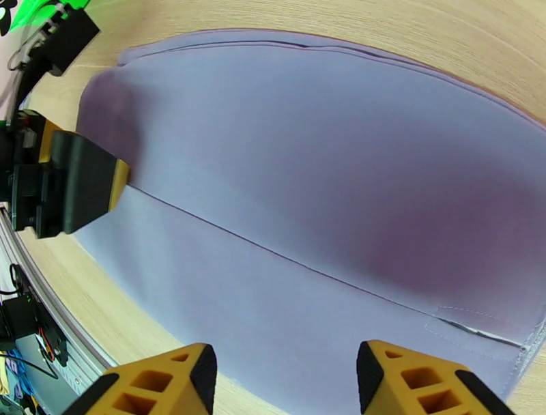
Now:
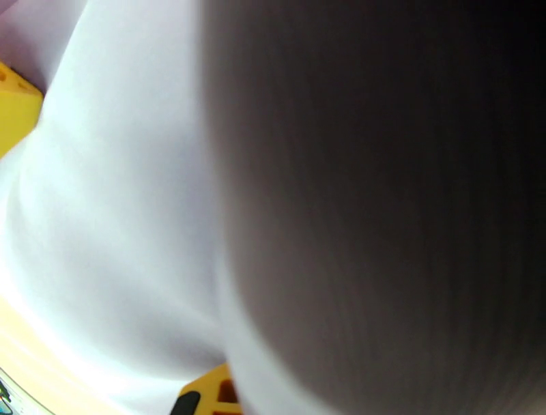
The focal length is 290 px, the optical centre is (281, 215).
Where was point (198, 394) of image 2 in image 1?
on the gripper
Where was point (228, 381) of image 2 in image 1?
on the gripper
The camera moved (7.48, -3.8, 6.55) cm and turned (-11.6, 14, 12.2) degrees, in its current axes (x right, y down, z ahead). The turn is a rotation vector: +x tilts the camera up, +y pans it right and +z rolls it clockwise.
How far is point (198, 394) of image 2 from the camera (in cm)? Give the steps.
In image 1: it moves with the camera, so can't triangulate
Depth by eye ≈ 5.9 cm
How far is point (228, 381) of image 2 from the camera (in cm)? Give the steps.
In image 1: it moves with the camera, so can't triangulate
Depth by eye ≈ 6.7 cm
